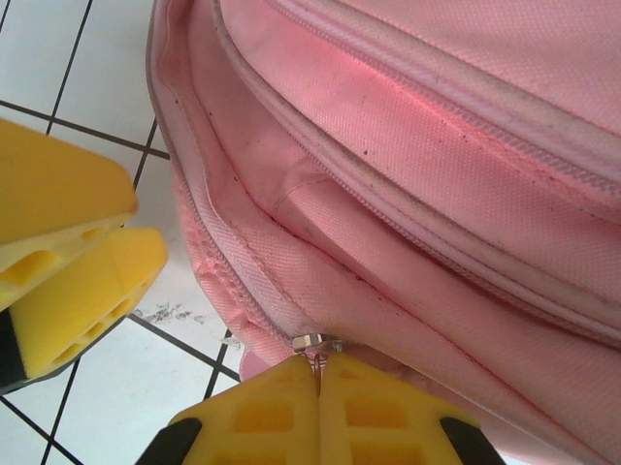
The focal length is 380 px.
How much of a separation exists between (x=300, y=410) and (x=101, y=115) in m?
0.265

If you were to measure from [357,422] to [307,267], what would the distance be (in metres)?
0.040

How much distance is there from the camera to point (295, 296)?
0.095 metres

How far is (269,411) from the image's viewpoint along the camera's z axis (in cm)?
7.0

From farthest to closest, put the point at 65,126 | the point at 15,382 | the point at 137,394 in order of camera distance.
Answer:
1. the point at 65,126
2. the point at 137,394
3. the point at 15,382

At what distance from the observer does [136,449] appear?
220mm

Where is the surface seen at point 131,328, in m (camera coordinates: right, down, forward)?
(-0.109, 0.056, 0.232)

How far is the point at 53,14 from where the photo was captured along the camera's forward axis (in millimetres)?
291

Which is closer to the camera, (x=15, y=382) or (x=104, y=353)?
(x=15, y=382)

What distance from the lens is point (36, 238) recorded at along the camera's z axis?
0.074 m

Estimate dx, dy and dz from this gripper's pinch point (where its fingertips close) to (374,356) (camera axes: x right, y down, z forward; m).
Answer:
(0.014, -0.004, 0.003)

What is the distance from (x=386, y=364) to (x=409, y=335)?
0.011 m

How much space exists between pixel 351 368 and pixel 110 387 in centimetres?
21.1

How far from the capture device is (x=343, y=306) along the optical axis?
3.66 inches

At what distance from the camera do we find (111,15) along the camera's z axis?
0.875 feet

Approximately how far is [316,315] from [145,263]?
0.270ft

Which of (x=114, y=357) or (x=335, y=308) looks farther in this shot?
(x=114, y=357)

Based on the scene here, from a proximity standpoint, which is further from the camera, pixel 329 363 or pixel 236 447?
pixel 329 363

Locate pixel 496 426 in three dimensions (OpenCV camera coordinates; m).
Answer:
(0.044, 0.045, 0.089)

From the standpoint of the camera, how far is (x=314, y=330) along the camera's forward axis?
9.3cm

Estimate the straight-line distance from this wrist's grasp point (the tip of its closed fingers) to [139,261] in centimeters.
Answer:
8.7

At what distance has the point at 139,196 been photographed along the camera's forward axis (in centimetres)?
24.0

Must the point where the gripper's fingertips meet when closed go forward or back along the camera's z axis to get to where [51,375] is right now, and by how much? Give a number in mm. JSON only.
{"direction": "forward", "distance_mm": 52}

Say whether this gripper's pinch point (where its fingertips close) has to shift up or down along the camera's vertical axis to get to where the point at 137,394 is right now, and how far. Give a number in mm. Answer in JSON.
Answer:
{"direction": "down", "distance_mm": 59}

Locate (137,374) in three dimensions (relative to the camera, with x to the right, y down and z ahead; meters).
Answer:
(-0.103, 0.082, 0.226)

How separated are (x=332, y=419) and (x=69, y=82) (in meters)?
0.313

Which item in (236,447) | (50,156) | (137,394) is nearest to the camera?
(236,447)
